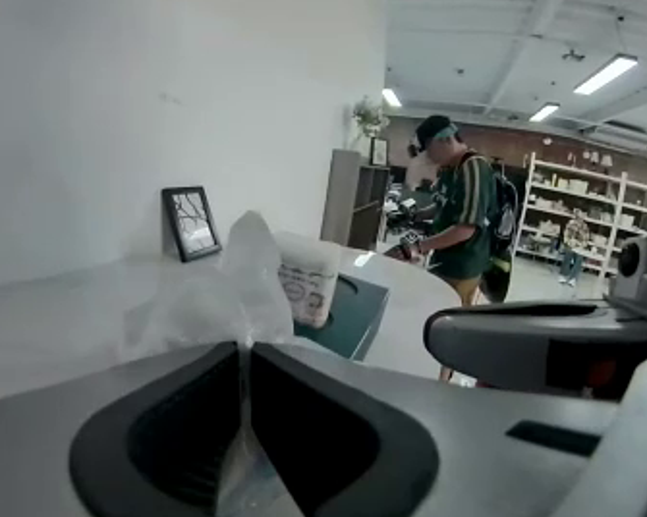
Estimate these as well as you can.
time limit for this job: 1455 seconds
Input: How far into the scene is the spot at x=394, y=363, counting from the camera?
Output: 37.9cm
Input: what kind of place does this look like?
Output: a big indoor room with white shelves
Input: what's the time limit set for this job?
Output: the time limit is 1455 seconds.
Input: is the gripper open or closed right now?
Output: it's closed, with the fingertips pinching some clear plastic.
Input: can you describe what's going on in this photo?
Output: a black two-fingered gripper is holding a clear plastic bag over a white surface, with a pale printed cup and a dark green flat item just behind it. a person in a green striped shirt and a cap stands further back, wearing a backpack. there are white shelves full of stuff and another person in the background.
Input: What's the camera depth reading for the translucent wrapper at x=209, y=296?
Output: 10.9cm
